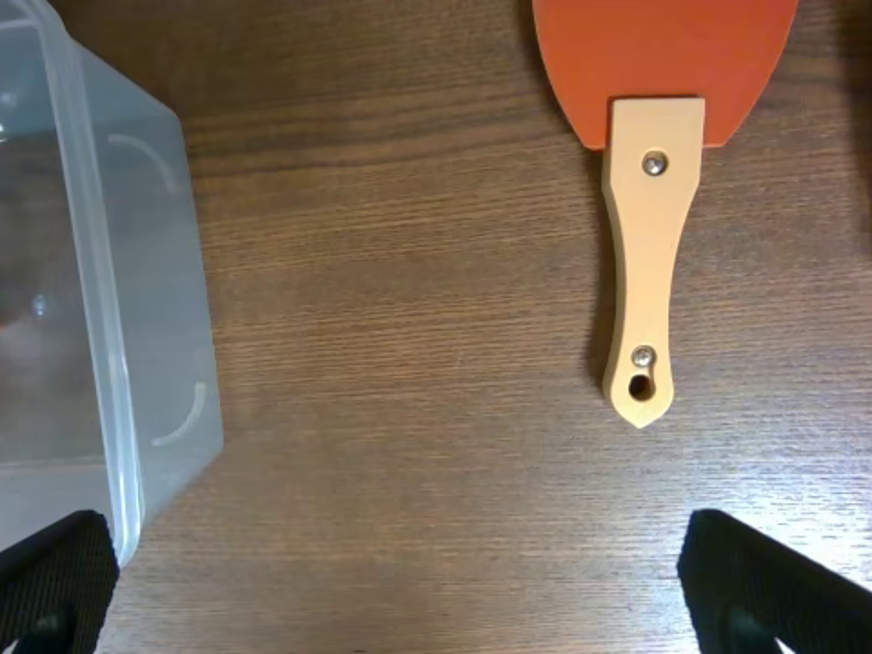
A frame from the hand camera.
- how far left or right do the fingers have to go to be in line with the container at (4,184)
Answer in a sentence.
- The left/right displacement of the container at (4,184) relative to the tool tip is 18.9 centimetres left.
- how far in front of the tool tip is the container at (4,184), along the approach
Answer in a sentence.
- The along-axis distance from the fingertips to the container at (4,184) works out to 21.5 centimetres.
